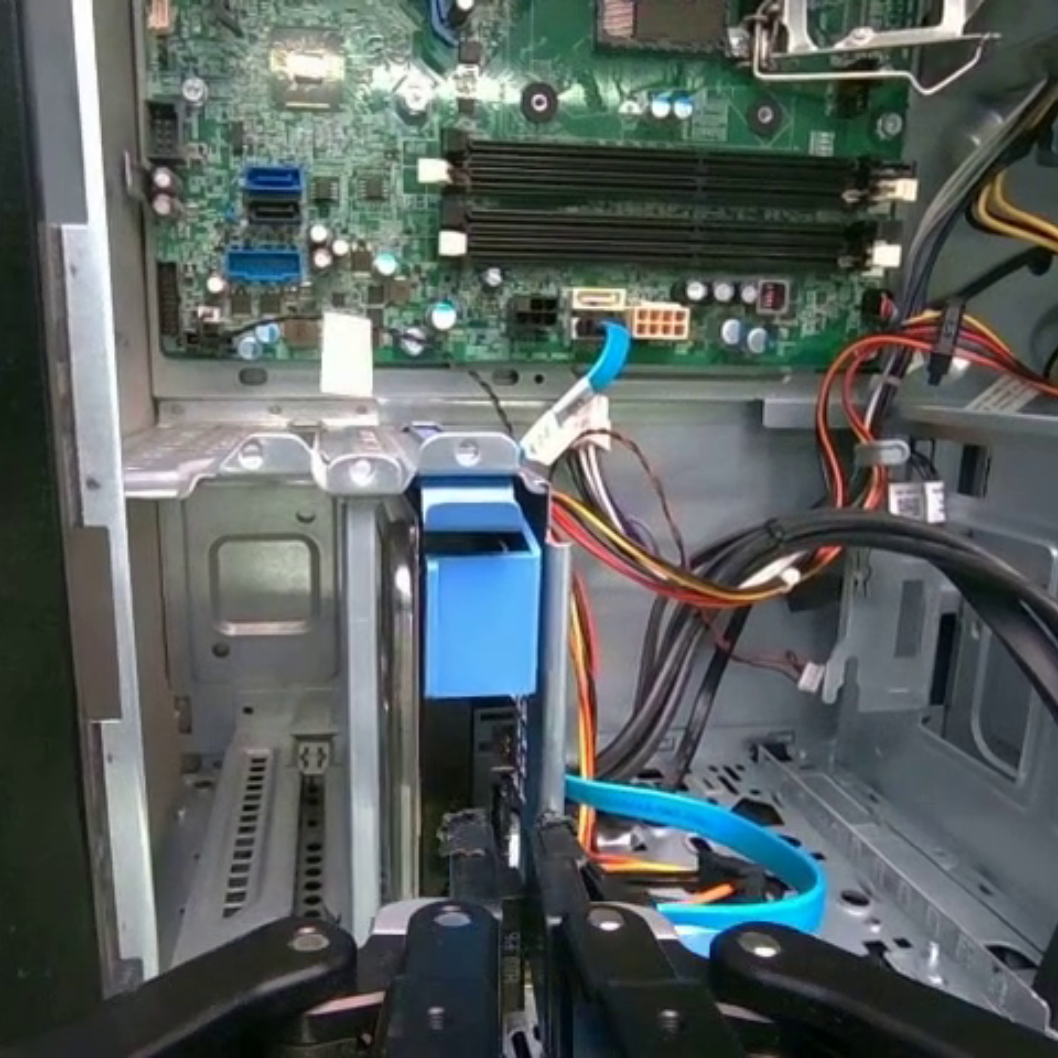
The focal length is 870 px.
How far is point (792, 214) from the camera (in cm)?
29.5
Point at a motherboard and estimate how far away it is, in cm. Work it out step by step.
Position in the image: (492, 177)
Edge pixels: (146, 184), (913, 184)
Span in the image = 913 - 146 = 767 px
Real span ~ 24.5 cm
Depth = focal length * real span / span in the image = 870 * 24.5 / 767 = 27.8 cm
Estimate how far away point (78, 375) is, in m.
0.133
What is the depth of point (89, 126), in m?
0.126
